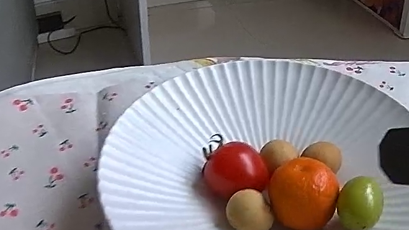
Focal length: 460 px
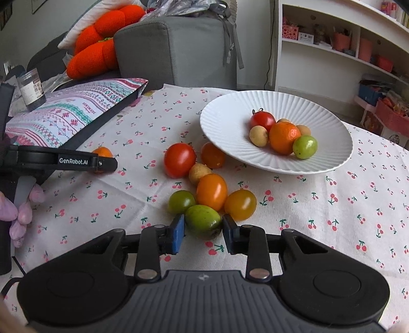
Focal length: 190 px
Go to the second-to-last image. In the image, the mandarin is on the right.
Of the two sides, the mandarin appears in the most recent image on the right.
